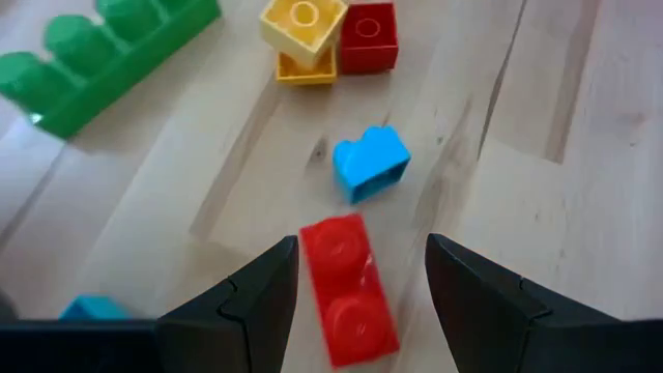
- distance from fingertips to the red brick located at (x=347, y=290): 0.035 m
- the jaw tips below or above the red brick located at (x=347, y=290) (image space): above
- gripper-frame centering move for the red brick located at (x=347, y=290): left by 0.005 m and down by 0.030 m
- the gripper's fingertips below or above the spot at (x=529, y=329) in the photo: above
